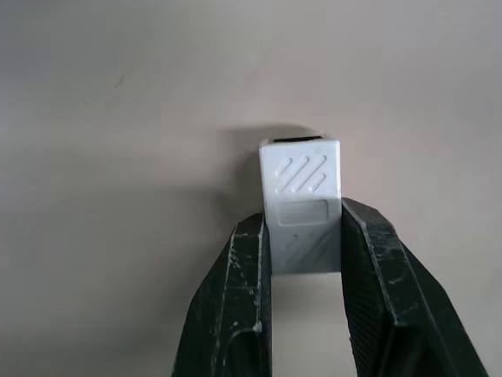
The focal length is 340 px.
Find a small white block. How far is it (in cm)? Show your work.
Location: (301, 166)
Edges: (299, 138), (304, 272)
Span in pixels = sqrt((304 - 299)^2 + (272 - 138)^2) = 134 px
True span: about 3.5 cm
Depth = focal length * true span / span in pixels = 340 * 3.5 / 134 = 8.9 cm
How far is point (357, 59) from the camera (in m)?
0.098
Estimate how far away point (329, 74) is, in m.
0.098
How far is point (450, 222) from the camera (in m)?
0.106
